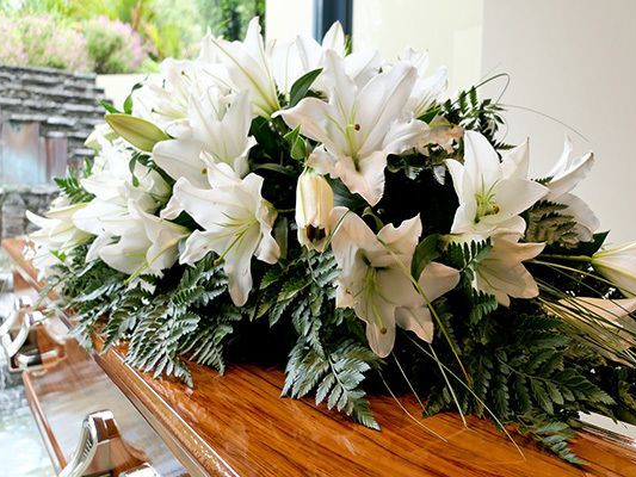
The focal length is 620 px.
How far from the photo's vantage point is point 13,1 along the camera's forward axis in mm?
2471

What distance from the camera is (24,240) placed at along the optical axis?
201cm

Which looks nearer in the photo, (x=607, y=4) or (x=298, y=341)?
(x=298, y=341)

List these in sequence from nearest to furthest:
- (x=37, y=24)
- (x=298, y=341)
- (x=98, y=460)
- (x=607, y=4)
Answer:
(x=298, y=341) < (x=98, y=460) < (x=607, y=4) < (x=37, y=24)

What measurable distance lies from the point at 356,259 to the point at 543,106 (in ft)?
5.75

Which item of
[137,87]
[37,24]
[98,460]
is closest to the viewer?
[98,460]

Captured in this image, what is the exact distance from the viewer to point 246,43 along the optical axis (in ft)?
2.48

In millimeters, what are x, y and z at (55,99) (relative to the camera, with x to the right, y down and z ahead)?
(-1089, -577, 2604)

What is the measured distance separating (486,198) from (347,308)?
0.17 metres

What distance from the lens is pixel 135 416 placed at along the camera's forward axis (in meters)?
0.73

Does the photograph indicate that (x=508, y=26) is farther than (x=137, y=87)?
Yes

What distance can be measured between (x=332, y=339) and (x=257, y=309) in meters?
0.10

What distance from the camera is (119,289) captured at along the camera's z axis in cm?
88

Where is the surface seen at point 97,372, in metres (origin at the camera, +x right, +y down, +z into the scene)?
(-0.33, 0.20, 0.95)

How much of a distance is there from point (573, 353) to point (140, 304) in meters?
0.51

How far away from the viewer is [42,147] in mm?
2576

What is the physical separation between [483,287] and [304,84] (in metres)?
0.30

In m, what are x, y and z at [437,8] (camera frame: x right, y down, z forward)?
(0.52, -1.00, 2.71)

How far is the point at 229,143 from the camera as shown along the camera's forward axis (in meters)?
0.70

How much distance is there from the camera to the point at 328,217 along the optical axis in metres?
0.55

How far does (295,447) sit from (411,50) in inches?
21.4

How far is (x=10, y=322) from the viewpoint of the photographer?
1.53m
